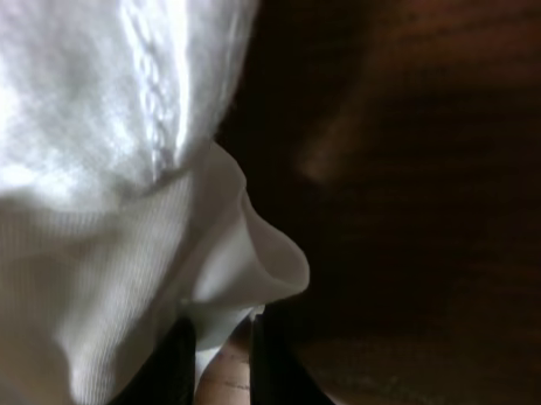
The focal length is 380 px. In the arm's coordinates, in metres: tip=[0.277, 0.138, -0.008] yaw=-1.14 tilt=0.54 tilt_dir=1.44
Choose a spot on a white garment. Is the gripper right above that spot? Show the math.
White garment: at (99, 237)
Spot straight below the gripper: (228, 343)
Offset right in the picture ≈ -0.037 m
Offset up in the picture ≈ 0.025 m
Picture right, in the arm's axes = (cos(yaw), sin(yaw)) = (cos(-1.14), sin(-1.14)) = (0.418, -0.909)
Picture up, in the arm's axes = (-sin(yaw), cos(yaw)) = (0.909, 0.418)
Move = offset right × picture right + offset up × picture up = -0.037 × (0.418, -0.909) + 0.025 × (0.909, 0.418) = (0.007, 0.044) m
Goal = tip + move = (0.277, 0.138) + (0.007, 0.044) = (0.284, 0.182) m
Length of the move = √(0.007² + 0.044²) = 0.045 m
Lined up (within 0.02 m)? 0.045 ≥ 0.02, so no
